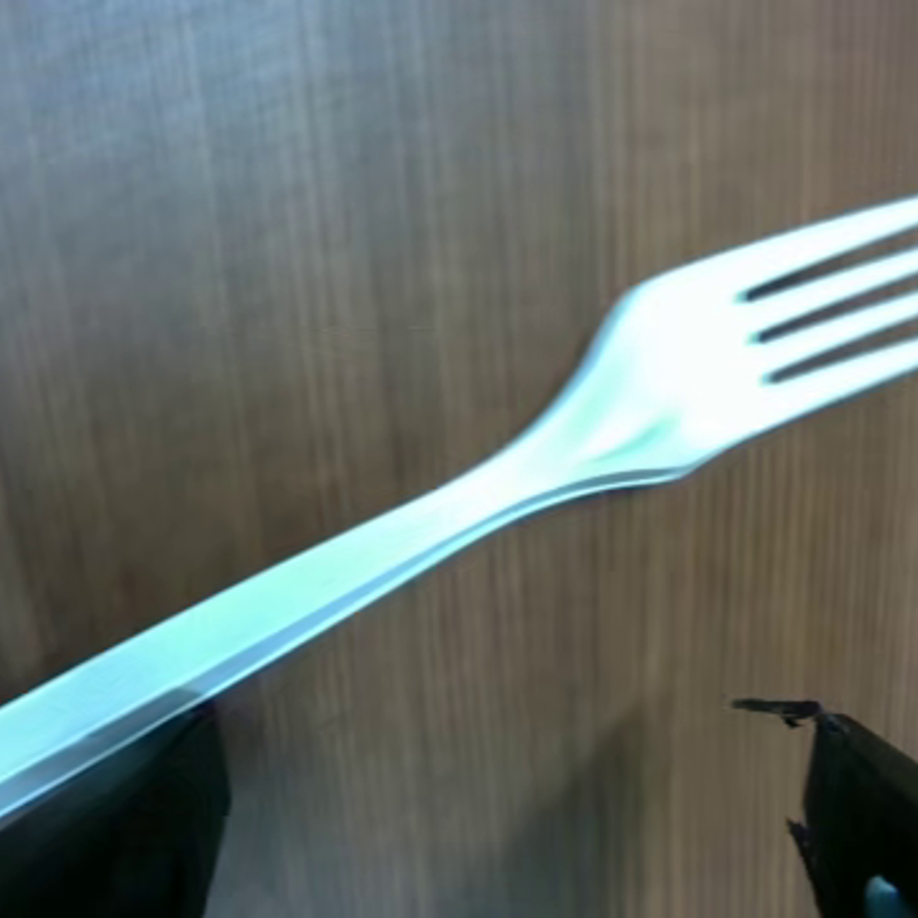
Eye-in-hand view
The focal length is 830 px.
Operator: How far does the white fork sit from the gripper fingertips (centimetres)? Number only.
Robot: 5.3
